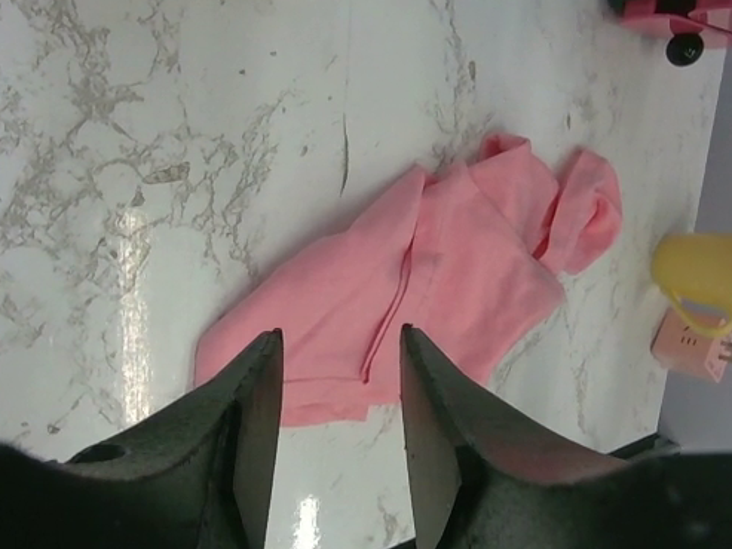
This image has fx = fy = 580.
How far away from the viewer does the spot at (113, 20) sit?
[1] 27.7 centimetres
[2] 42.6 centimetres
1
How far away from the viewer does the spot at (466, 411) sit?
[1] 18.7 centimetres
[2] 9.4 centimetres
2
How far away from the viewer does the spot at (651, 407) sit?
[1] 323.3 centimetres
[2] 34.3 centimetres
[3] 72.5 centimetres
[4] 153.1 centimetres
3
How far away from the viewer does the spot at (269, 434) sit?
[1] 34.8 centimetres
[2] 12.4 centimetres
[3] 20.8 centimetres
2
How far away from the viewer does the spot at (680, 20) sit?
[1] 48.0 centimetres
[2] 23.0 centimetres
1
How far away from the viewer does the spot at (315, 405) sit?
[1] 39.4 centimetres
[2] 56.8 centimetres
1
